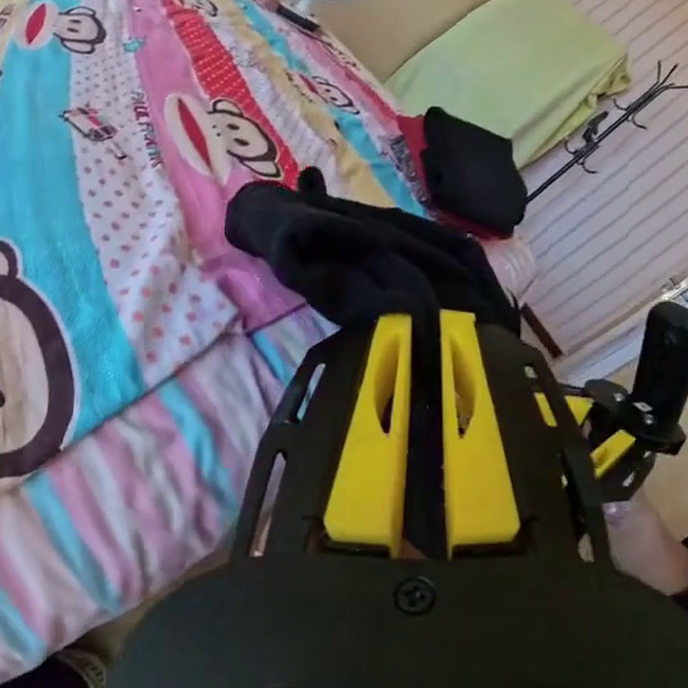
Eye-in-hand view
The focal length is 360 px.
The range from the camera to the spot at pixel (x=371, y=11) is 1.46 m.
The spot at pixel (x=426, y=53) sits 1.83 m from the camera.
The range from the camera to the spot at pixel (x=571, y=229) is 1.96 m.
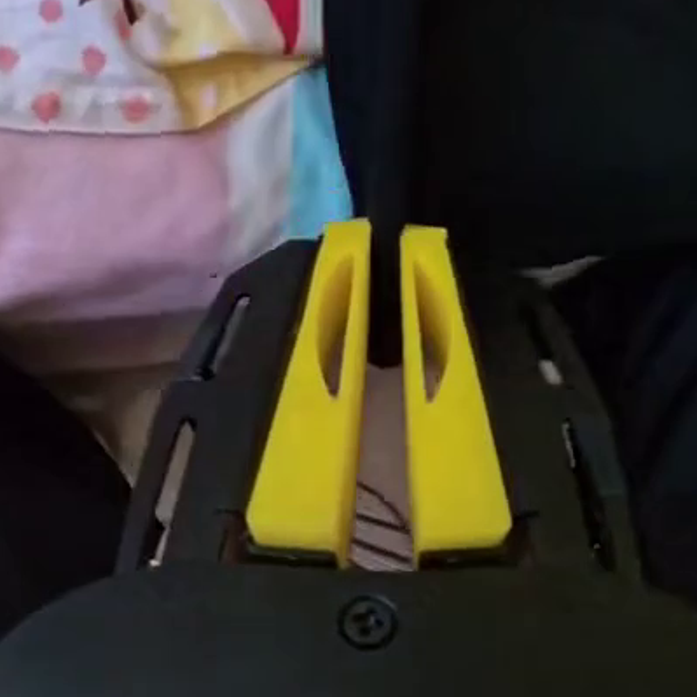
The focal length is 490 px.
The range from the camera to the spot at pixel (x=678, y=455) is 0.39 m.
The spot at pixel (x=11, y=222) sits 0.14 m from the camera.
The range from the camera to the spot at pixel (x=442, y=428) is 0.08 m.
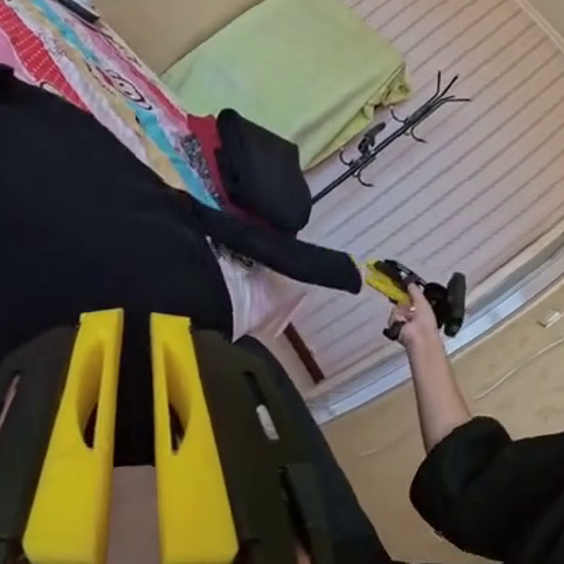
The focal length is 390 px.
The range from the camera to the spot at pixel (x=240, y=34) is 2.30 m.
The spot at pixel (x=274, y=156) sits 0.97 m from the camera.
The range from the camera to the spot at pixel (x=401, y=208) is 2.58 m.
